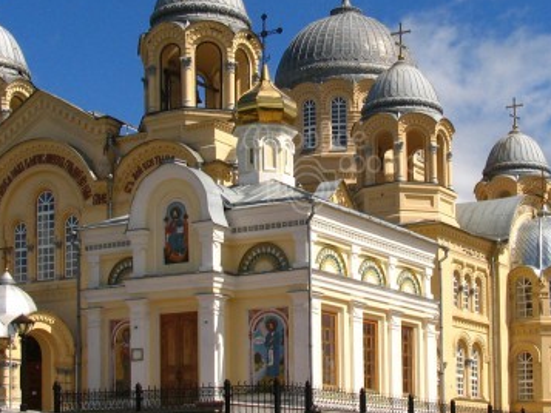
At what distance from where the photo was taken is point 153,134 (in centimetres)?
3421

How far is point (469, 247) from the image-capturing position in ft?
124

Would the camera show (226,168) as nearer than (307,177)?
Yes

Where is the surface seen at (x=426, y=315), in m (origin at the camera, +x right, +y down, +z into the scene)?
(3.33, 2.40, 30.61)

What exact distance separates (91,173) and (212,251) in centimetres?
871

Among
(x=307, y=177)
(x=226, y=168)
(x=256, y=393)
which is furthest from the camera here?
(x=307, y=177)

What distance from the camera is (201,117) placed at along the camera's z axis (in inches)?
1320

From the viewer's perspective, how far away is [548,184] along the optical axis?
162ft

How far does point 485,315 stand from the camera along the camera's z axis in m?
38.4

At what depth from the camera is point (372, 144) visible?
37267mm

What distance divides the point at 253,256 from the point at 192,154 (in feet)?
21.7

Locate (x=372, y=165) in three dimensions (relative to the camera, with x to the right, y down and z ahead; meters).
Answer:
(2.62, -1.10, 37.35)

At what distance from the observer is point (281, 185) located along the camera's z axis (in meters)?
28.3

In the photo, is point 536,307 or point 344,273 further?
point 536,307

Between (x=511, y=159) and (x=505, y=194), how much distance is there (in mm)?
1395

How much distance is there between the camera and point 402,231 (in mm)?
30238

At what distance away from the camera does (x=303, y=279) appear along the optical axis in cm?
2610

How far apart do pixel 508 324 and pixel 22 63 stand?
51.2ft

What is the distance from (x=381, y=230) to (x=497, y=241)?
33.9 feet

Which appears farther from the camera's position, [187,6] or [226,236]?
[187,6]

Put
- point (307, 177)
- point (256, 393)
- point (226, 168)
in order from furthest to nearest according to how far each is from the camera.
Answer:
point (307, 177) > point (226, 168) > point (256, 393)

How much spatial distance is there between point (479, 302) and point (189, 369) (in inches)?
523

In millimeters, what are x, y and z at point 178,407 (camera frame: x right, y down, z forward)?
(-1708, 3546, 24700)
